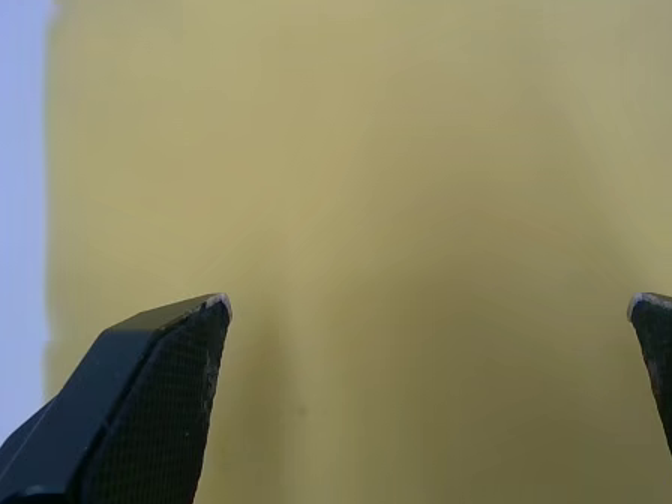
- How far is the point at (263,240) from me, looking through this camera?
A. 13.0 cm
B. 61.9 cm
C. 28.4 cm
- A.
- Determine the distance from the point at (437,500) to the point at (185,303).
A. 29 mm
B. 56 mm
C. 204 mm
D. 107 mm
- B.
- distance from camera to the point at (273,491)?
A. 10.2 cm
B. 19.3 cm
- A.
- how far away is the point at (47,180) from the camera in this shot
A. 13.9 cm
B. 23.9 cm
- A.
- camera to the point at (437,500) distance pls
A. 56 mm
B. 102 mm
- B.
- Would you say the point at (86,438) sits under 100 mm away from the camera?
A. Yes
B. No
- A.
